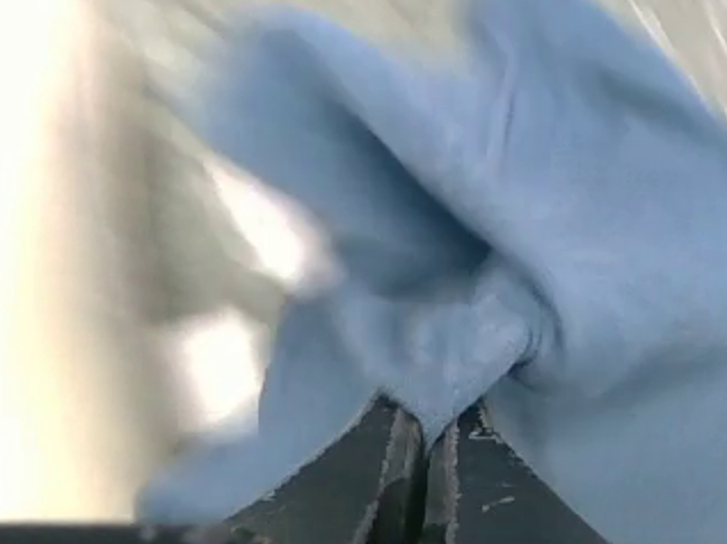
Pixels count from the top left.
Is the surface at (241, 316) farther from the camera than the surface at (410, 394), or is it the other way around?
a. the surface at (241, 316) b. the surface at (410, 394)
a
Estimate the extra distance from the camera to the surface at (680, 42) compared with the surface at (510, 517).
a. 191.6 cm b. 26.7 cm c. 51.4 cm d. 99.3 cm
c
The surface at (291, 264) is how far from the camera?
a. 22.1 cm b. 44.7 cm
b
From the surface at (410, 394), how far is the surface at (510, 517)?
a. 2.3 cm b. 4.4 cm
b
